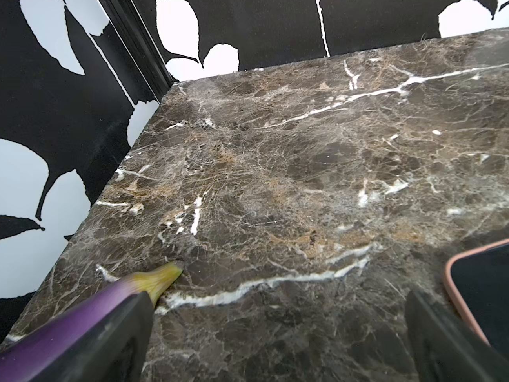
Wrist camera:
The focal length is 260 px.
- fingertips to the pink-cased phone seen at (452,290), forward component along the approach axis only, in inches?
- 1.6 in
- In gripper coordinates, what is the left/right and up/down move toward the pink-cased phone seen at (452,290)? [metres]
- 0.101 m right and 0.045 m down
